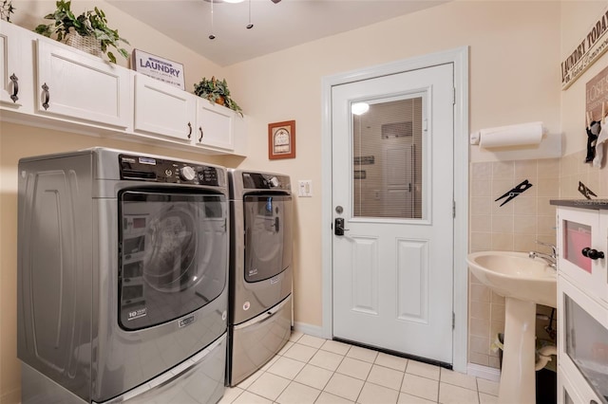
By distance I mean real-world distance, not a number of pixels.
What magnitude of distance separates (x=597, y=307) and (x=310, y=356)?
1742 millimetres

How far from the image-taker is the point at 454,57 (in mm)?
1835

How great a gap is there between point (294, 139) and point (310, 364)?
1771 mm

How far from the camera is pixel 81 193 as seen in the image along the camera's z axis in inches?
42.5

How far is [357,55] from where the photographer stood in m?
2.16

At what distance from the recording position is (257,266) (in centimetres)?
186

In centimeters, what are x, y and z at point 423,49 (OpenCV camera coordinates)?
(84, -108, 194)

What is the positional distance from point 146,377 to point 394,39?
253cm

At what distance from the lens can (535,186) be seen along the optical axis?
1.66m

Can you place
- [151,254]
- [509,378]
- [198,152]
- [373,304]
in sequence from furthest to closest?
[198,152]
[373,304]
[509,378]
[151,254]

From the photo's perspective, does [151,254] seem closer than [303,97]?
Yes

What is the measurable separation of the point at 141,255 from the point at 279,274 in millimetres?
1098

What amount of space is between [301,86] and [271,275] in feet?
5.24

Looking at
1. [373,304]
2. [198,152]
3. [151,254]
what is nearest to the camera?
[151,254]

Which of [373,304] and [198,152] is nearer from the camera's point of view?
[373,304]

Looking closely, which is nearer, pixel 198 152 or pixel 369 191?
pixel 369 191

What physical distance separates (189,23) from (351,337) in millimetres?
2767

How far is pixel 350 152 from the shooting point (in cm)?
219

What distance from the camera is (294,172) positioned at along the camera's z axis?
95.5 inches

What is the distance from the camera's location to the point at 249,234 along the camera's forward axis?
1.79 metres

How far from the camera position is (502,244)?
5.68 feet

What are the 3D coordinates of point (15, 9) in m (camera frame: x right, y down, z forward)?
(-1.53, -1.02, 1.46)

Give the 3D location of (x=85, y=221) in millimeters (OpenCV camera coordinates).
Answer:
(-857, 76, 1074)
